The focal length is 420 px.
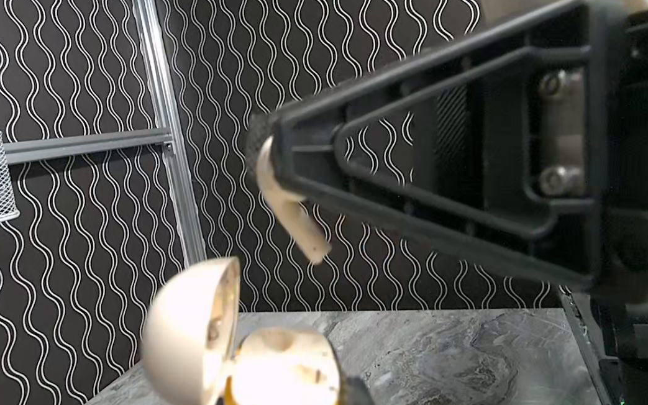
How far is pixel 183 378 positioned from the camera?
7.0cm

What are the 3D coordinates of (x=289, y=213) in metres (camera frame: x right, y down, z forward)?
(-0.009, 0.002, 0.103)

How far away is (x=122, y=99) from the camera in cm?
84.8

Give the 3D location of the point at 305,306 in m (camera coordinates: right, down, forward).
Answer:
(-0.046, 0.205, 0.919)

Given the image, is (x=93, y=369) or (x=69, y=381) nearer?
(x=69, y=381)

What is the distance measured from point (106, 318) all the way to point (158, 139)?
36.1cm

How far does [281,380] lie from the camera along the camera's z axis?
7.6cm

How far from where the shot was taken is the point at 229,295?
0.278 ft

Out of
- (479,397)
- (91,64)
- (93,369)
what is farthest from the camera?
(91,64)

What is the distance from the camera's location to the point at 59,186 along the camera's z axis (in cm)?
70.5

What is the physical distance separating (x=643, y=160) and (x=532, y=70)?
0.032 metres

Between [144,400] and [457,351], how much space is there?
1.561 feet

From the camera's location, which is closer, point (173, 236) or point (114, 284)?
point (114, 284)

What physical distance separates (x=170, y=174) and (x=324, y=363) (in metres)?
0.949

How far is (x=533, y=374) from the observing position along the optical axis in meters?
0.555

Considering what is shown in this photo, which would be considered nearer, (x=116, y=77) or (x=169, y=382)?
(x=169, y=382)

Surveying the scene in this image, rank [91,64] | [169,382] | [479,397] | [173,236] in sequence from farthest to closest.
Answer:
1. [173,236]
2. [91,64]
3. [479,397]
4. [169,382]

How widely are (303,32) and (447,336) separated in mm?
562

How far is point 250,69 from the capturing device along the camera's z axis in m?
0.852

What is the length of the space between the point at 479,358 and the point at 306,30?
1.951ft

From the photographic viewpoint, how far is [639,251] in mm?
101

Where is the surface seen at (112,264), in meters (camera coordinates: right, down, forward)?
(-0.415, 0.111, 0.790)

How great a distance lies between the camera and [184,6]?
2.893ft
